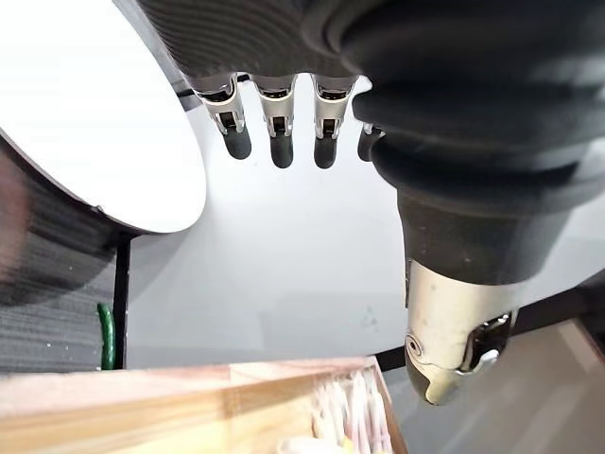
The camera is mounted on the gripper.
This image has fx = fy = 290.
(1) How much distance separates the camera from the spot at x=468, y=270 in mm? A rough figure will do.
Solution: approximately 72 mm
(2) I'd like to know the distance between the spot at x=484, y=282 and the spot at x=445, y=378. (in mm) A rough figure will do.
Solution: approximately 51 mm
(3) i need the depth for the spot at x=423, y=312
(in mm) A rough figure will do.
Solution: approximately 92 mm
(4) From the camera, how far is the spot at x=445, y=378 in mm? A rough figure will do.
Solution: approximately 104 mm
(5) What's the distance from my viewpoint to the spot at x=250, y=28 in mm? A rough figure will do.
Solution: approximately 64 mm
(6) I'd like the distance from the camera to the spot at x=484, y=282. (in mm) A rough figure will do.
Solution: approximately 73 mm
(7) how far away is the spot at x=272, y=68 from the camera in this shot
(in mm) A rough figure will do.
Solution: approximately 77 mm
